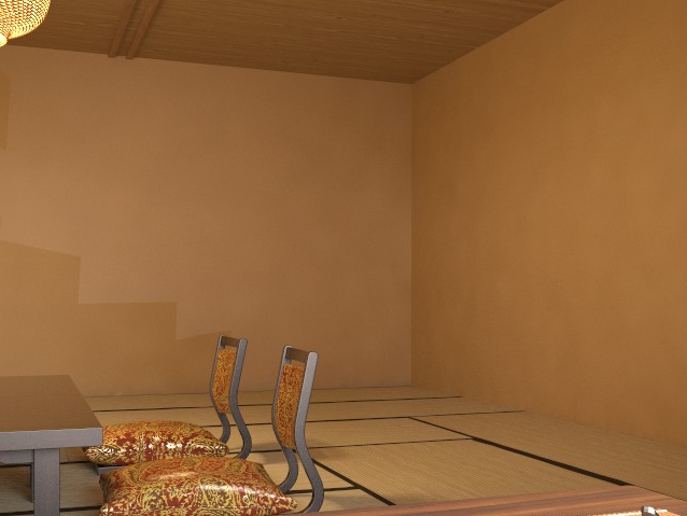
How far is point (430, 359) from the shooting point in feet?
24.6

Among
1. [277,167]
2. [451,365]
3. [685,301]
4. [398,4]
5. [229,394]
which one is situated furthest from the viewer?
[277,167]

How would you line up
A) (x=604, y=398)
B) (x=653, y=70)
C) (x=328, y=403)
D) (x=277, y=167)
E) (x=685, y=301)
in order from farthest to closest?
(x=277, y=167) > (x=328, y=403) > (x=604, y=398) > (x=653, y=70) > (x=685, y=301)

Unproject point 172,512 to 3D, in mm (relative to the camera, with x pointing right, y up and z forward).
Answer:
(-512, -765, 2884)

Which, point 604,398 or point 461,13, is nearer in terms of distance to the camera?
point 604,398

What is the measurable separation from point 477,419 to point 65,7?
3558 millimetres

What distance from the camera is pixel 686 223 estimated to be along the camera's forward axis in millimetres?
4541

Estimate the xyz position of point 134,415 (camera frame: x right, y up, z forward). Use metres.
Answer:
(-1.28, -0.97, 5.93)

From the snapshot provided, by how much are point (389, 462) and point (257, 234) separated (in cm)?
366

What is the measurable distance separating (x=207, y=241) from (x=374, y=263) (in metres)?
1.36

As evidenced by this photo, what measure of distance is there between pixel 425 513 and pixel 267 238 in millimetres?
6667

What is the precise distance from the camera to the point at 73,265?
23.3ft

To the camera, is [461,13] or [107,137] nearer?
[461,13]

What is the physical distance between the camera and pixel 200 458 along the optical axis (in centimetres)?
329

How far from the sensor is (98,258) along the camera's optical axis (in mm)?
7145

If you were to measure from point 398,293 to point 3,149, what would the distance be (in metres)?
3.15

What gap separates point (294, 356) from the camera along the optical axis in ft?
11.0

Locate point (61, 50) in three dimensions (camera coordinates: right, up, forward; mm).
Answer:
(-2012, 1486, 7133)

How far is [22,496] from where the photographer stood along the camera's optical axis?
3497 mm

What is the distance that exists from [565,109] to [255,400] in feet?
9.64

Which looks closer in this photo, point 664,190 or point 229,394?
point 229,394

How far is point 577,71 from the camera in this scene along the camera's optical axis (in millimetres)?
5526

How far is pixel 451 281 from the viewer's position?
23.4ft
